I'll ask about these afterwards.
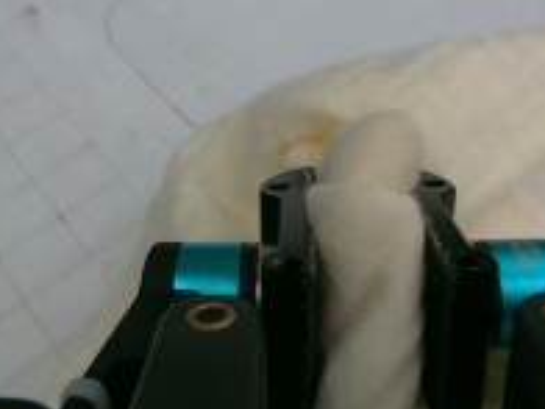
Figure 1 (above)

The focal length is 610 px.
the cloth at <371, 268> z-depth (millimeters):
86
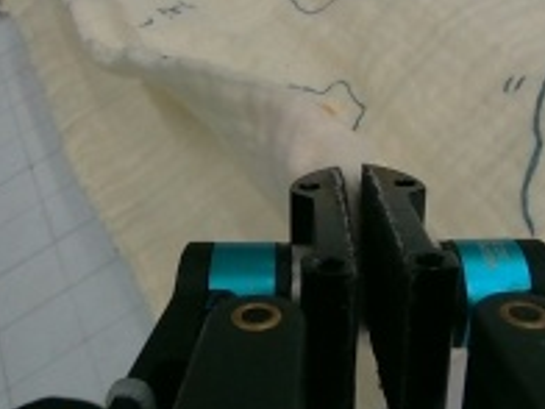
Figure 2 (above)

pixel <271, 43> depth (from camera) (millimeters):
207
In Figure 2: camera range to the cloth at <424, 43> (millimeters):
177
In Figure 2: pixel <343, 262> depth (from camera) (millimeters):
79
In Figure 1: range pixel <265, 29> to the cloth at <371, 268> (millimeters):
180
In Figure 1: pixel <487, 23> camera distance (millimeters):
243
